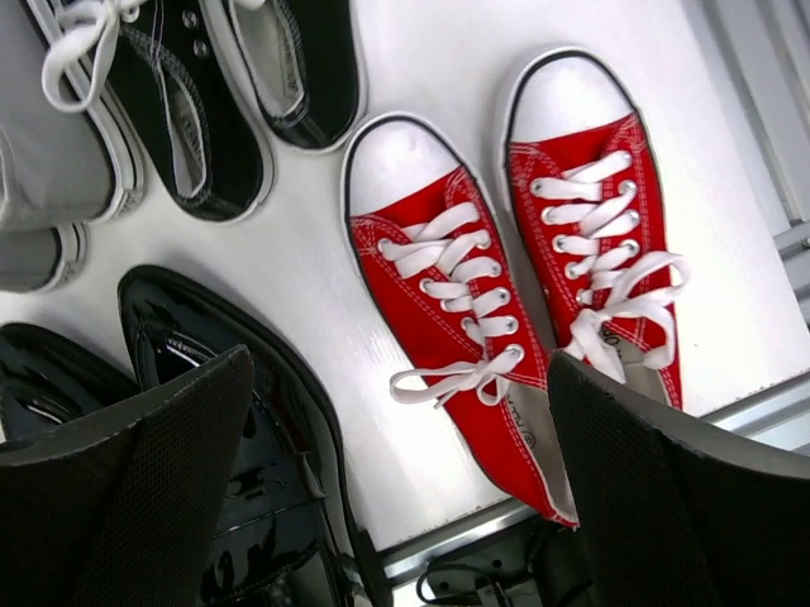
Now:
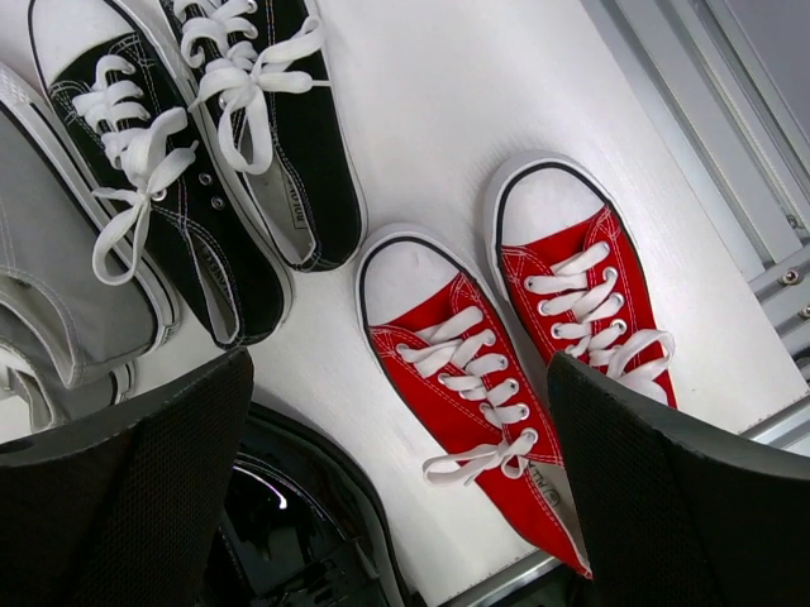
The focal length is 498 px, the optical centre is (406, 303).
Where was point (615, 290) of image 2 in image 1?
[631, 207]
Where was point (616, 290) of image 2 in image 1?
[632, 207]
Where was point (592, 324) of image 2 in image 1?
[601, 241]
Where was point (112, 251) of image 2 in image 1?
[65, 76]
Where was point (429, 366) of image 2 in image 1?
[411, 265]
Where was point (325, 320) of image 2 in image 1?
[305, 213]
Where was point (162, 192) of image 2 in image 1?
[134, 10]
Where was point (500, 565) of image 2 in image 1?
[459, 512]
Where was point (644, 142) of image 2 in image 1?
[684, 59]
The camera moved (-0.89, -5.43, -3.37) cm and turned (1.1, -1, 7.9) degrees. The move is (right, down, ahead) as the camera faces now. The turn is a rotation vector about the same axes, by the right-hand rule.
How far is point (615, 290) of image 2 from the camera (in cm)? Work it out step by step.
In image 1: (631, 207)
Lens distortion: small
Corrected for the turn = (631, 207) rotated by (-1.1, 1, -7.9) degrees = (626, 185)
Shift in y = 185 - 290 = -105 px
Pixels from centre = 185 - 303 = -118 px
Depth = (focal length * move down - pixels from centre * move ahead) / shift = (498 * (-5.43) - (-118) * (-3.37)) / (-105) = (-2704.14 - 397.66) / (-105) = -3101.8 / (-105) = 29.5 cm
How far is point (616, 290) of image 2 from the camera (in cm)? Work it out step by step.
In image 1: (632, 207)
Lens distortion: small
Corrected for the turn = (632, 207) rotated by (-1.1, 1, -7.9) degrees = (627, 185)
Shift in y = 185 - 290 = -105 px
Pixels from centre = 185 - 303 = -118 px
Depth = (focal length * move down - pixels from centre * move ahead) / shift = (498 * (-5.43) - (-118) * (-3.37)) / (-105) = (-2704.14 - 397.66) / (-105) = -3101.8 / (-105) = 29.5 cm
